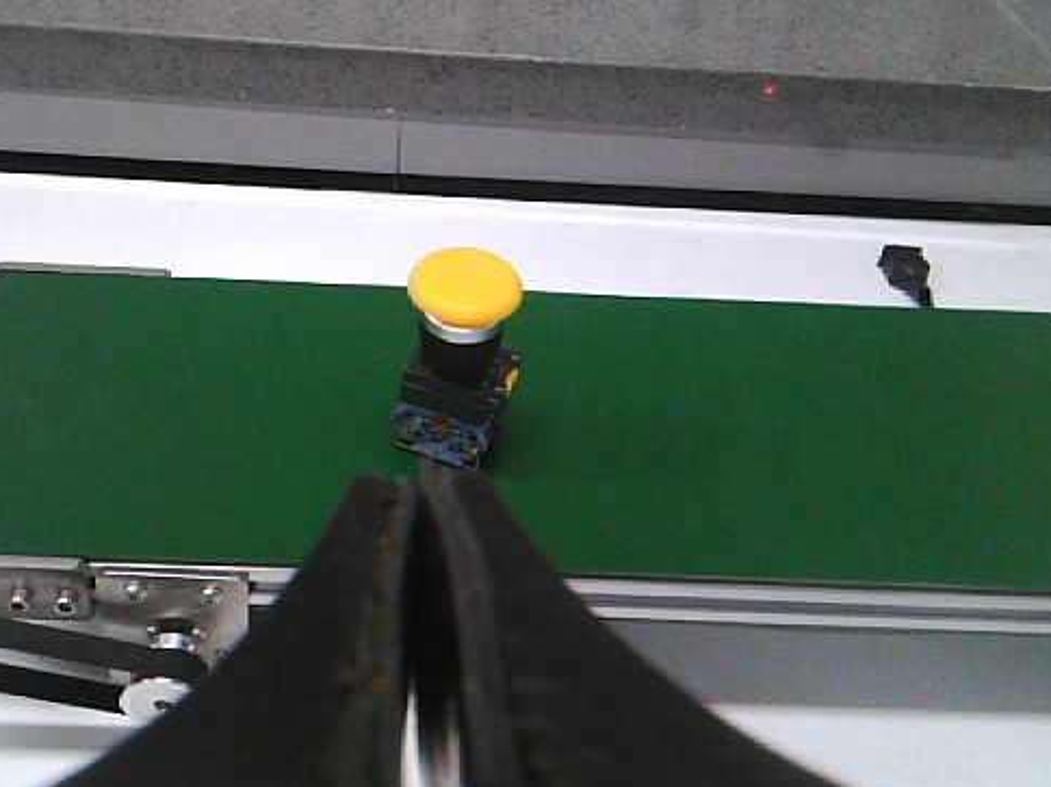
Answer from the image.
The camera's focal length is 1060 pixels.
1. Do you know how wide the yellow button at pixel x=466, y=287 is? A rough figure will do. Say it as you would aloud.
Four centimetres
